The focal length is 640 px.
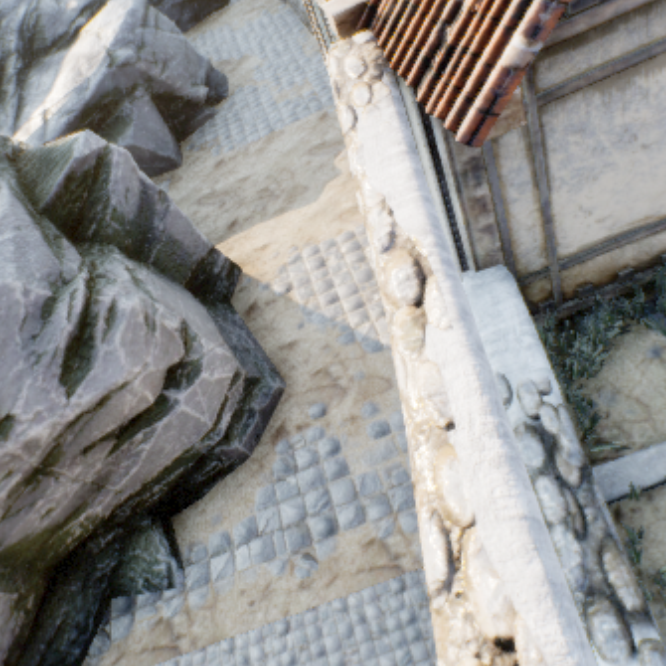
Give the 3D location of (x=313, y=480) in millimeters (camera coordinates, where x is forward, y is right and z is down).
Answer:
(6221, -227, 1358)

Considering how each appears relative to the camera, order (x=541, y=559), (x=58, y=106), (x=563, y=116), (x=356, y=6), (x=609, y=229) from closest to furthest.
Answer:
(x=541, y=559)
(x=563, y=116)
(x=356, y=6)
(x=609, y=229)
(x=58, y=106)

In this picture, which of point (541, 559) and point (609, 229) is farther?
point (609, 229)

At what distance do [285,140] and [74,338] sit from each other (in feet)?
22.1

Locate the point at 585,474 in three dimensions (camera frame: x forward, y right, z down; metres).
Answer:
(4.57, 1.65, 0.91)

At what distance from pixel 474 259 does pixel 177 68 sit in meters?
8.55

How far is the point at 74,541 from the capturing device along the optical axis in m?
5.72

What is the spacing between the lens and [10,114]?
35.6 ft

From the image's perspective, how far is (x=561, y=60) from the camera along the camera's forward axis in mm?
4668

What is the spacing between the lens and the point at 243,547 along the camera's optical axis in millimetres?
5986

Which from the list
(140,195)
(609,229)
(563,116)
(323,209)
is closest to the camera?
(563,116)

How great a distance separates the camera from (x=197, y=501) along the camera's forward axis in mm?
6451

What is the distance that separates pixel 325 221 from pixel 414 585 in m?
5.01

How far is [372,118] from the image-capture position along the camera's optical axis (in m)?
4.40

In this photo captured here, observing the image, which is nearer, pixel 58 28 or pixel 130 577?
pixel 130 577

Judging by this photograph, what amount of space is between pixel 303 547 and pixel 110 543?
186 cm

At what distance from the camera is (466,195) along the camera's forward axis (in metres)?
5.30

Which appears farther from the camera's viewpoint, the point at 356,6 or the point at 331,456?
the point at 331,456

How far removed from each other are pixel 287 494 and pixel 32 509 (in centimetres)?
227

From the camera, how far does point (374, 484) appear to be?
236 inches

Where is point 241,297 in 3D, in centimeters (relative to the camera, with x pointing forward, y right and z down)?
(830, -124, -51)

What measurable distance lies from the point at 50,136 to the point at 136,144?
1.45 metres

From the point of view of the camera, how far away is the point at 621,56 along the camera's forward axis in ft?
15.7
